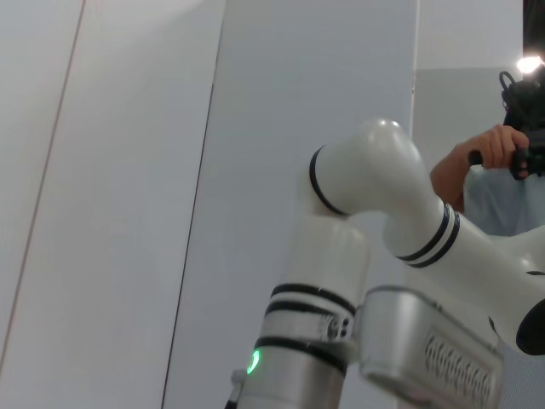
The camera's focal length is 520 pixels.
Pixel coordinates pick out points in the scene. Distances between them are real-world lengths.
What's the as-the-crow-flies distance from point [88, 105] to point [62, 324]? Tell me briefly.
Measured point to point, point [88, 105] and point [62, 324] are 27cm apart.
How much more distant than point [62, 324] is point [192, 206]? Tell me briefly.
Depth-wise, point [192, 206] exceeds point [62, 324] by 33cm.
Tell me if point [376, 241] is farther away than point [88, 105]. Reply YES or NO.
YES
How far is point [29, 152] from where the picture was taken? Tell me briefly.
The distance from the camera to point [29, 152] is 56cm.
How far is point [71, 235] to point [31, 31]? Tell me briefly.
The straight-line distance between point [71, 235] and point [31, 31] is 23cm.
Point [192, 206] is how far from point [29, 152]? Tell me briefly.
Point [29, 152] and point [192, 206] are 41cm apart.
